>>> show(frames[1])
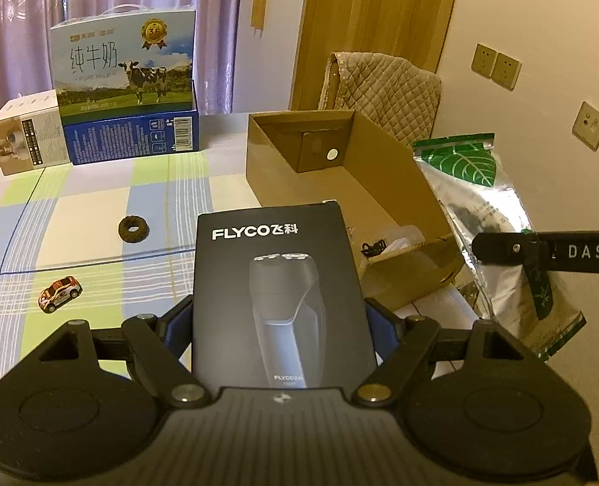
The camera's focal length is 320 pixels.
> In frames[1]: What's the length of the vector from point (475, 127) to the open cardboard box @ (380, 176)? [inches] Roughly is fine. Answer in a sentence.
The real-world distance between point (475, 127) and the open cardboard box @ (380, 176) is approximately 21 in.
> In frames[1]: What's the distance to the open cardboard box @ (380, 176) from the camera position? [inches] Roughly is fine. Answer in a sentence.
The range from the camera to the open cardboard box @ (380, 176) is 21 in.
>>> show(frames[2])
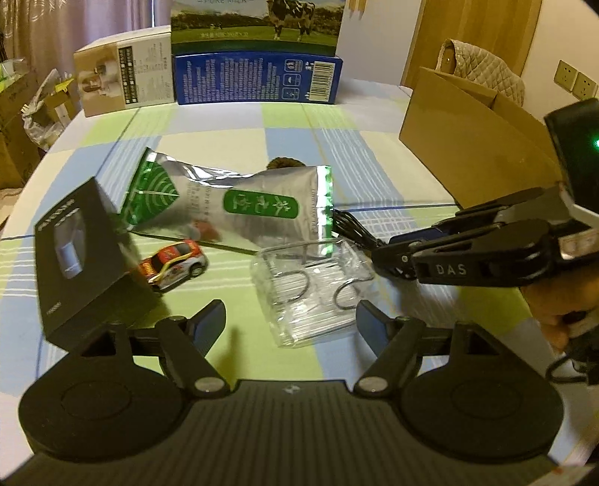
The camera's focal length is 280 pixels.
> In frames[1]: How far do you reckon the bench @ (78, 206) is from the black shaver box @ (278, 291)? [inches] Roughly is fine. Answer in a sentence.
The black shaver box @ (278, 291) lies at a distance from the bench @ (78, 206) of about 19 in.
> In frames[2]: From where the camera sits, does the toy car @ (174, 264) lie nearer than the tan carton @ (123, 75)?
yes
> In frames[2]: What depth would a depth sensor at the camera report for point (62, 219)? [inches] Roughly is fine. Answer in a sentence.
The z-distance from the camera to point (62, 219) is 7 in.
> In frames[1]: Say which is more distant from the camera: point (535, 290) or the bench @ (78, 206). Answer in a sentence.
Between point (535, 290) and the bench @ (78, 206), the one lying at greater depth is the bench @ (78, 206).
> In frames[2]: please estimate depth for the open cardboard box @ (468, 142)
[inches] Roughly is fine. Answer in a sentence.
Looking through the camera, the open cardboard box @ (468, 142) is about 11 in away.
